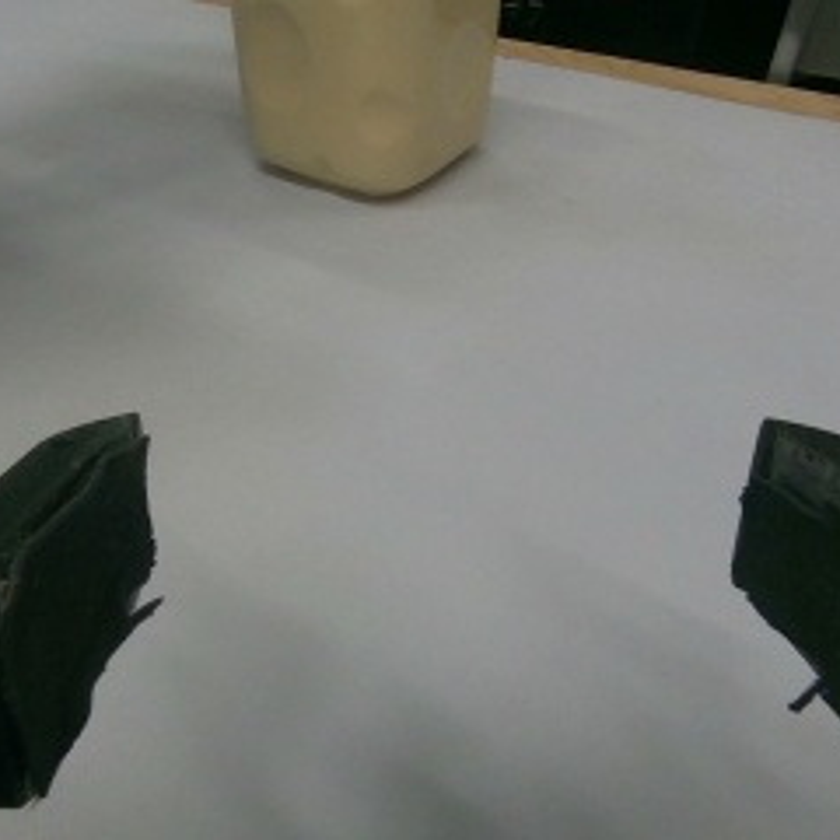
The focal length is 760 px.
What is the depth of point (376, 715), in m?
0.146
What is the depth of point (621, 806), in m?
0.132
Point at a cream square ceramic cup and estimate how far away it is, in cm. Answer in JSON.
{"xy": [365, 71], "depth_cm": 25.9}
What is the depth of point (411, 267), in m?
0.262
